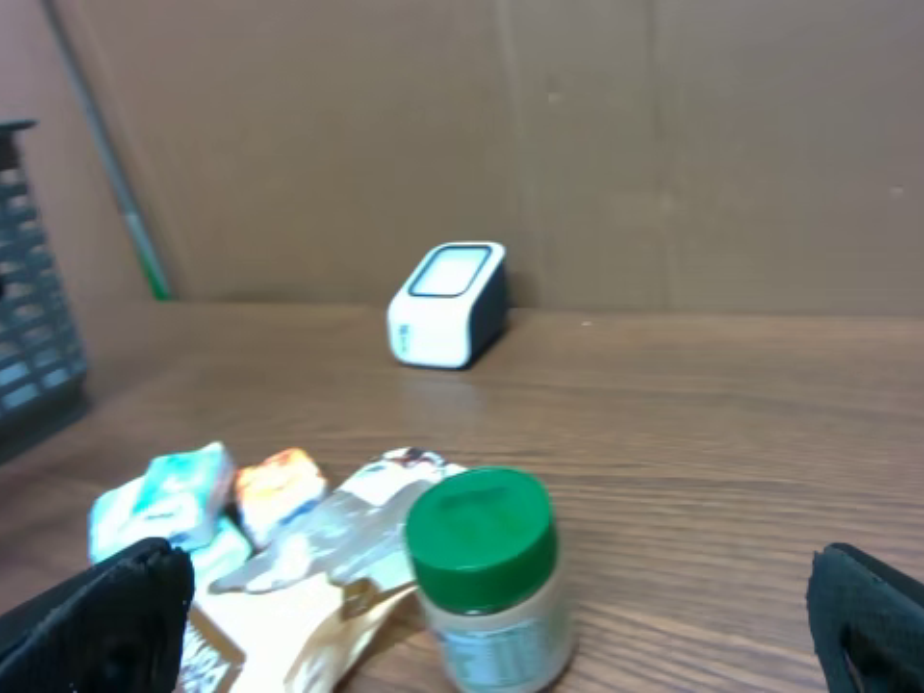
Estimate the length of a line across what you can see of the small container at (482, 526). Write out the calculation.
Real span ≈ 6.2 cm
Opposite edges: (419, 597), (563, 568)
Span in pixels = √((563 - 419)² + (597 - 568)²) = 147 px
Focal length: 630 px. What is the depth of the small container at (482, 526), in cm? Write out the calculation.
Depth = focal length · real span / span in pixels = 630 · 6.2 / 147 = 26.6 cm
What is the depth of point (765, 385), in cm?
48.3
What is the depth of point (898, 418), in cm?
42.1
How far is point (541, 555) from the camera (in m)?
0.256
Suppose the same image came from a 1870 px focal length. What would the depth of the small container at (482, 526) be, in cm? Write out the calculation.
Depth = focal length · real span / span in pixels = 1870 · 6.2 / 147 = 78.9 cm
